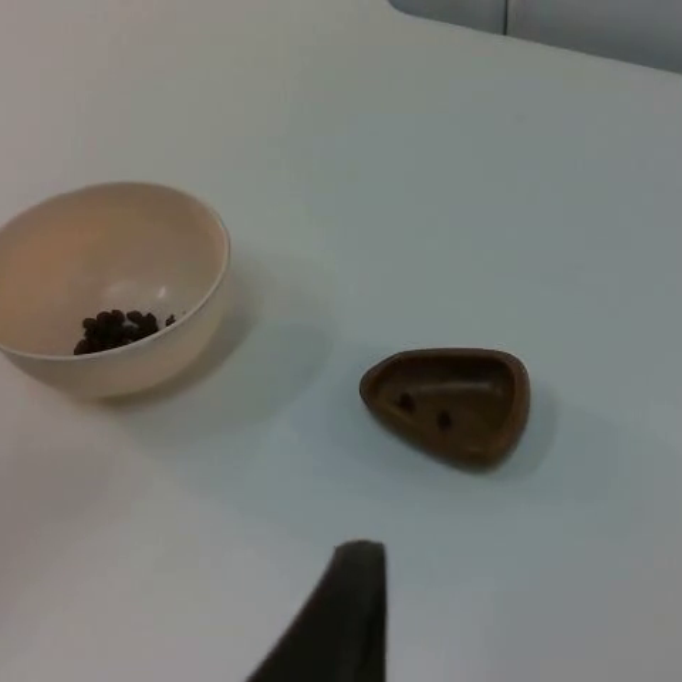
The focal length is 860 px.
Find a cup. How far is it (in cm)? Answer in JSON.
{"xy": [448, 401], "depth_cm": 48.5}
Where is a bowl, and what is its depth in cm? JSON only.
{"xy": [100, 263], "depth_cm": 54.9}
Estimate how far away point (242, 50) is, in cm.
76.8
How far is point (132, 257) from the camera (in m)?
0.554
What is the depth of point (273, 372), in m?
0.515
